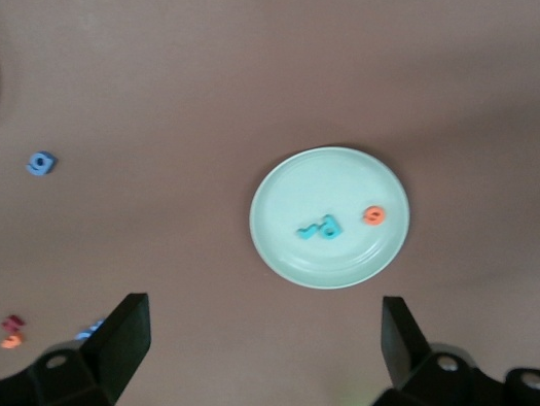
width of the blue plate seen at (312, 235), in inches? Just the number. 7.8
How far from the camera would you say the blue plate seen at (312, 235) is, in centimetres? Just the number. 52.9
